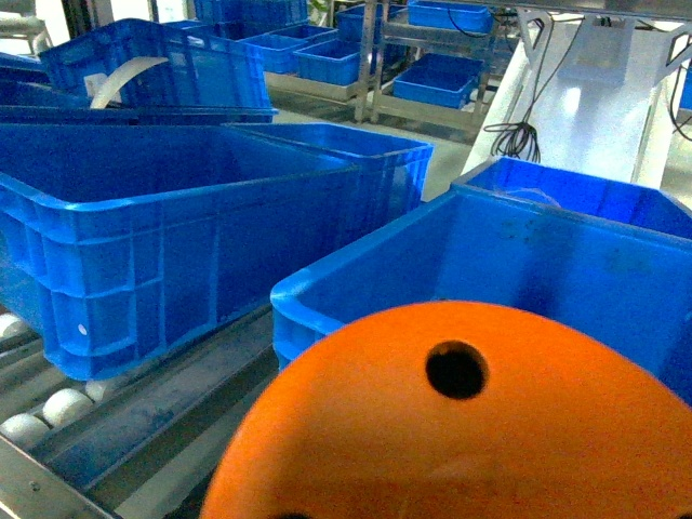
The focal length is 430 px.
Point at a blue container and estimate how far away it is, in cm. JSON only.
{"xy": [210, 70], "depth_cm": 99.3}
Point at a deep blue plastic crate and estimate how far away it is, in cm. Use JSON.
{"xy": [613, 280], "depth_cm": 52.7}
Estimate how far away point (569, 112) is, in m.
1.107
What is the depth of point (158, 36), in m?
0.867
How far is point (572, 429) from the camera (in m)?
0.072
